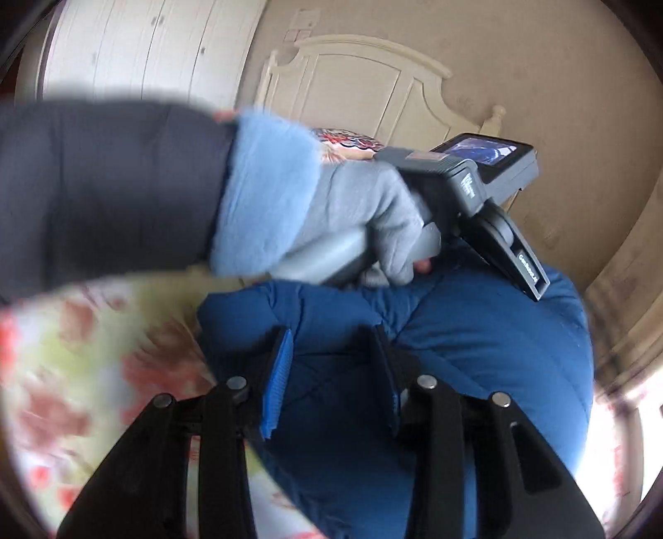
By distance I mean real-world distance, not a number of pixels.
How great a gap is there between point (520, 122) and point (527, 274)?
105.0 cm

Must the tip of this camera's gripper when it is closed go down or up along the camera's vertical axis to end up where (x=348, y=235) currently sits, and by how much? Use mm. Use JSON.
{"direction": "up", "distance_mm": 60}

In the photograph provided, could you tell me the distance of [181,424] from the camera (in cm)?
6.1

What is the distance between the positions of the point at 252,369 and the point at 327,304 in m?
0.055

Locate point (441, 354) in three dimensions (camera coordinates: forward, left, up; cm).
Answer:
(11.9, -5.7, -4.2)

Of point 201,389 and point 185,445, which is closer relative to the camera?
point 185,445

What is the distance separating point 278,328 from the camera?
0.113 metres

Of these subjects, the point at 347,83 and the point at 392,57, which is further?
the point at 347,83

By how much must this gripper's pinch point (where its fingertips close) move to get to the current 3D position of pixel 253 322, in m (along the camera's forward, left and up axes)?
(-0.017, 0.037, 0.014)

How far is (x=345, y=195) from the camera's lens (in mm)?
139

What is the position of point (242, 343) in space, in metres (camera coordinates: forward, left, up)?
(0.107, 0.040, -0.031)

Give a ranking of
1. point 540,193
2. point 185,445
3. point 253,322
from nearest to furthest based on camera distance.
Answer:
point 185,445 < point 253,322 < point 540,193

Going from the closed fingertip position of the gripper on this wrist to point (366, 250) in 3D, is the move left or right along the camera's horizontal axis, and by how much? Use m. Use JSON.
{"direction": "right", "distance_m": 0.022}

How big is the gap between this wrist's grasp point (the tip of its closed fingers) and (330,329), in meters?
0.012

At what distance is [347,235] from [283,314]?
0.062 meters

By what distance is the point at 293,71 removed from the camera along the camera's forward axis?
1281 millimetres

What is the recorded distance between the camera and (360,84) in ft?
3.466

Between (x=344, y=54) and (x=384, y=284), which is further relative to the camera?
(x=344, y=54)

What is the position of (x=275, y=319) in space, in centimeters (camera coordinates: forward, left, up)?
(11.7, 2.6, -2.1)

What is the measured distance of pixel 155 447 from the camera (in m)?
0.045

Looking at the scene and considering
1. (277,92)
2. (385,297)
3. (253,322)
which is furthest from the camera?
(277,92)

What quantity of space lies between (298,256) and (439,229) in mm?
101

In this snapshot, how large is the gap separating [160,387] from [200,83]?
2.257 meters

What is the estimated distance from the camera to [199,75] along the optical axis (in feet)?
4.500

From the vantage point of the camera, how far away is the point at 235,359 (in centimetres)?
10.5

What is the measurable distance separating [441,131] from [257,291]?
1.136 meters

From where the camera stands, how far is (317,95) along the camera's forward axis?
4.073 ft
